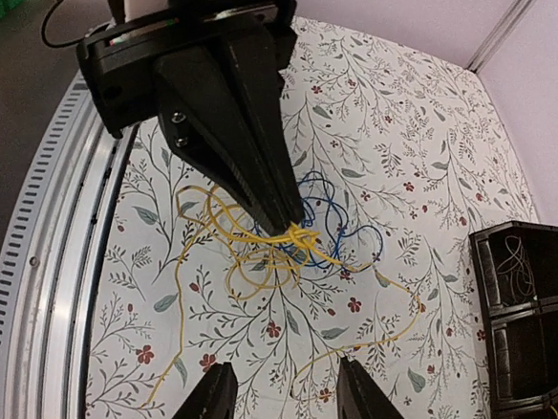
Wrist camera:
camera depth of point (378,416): 6.1cm
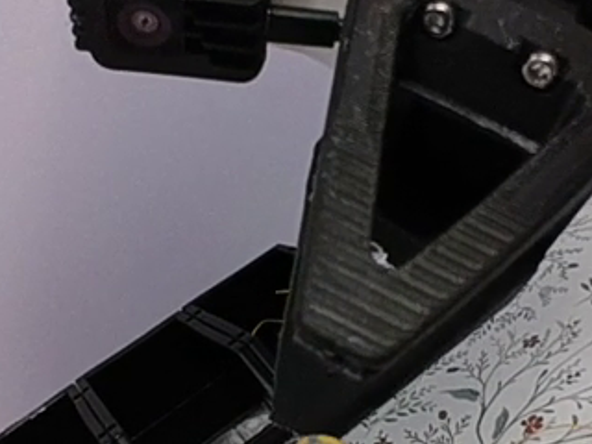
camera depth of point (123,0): 15.1cm
